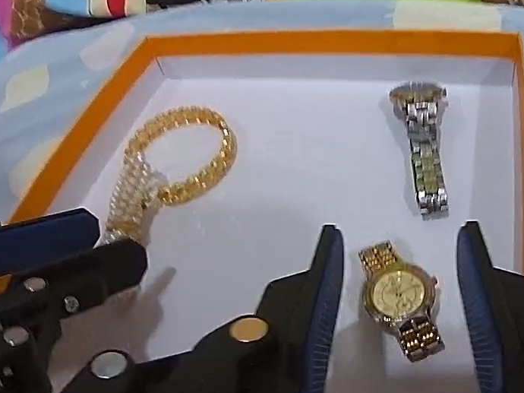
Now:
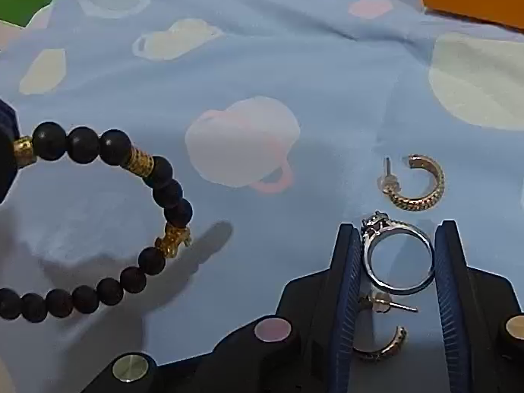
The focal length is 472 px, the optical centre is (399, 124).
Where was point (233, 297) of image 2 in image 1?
out of view
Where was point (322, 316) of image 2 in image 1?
on the gripper
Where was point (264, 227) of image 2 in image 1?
out of view
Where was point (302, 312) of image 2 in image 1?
on the gripper
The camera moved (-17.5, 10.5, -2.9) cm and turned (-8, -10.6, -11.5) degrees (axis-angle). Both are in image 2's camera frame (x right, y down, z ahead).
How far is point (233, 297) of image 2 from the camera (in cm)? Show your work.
Same point in image 1: out of view, so can't triangulate
Depth by eye ~ 12.2 cm
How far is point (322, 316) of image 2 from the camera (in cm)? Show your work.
Same point in image 1: it moves with the camera, so can't triangulate
Depth by eye ~ 8.4 cm
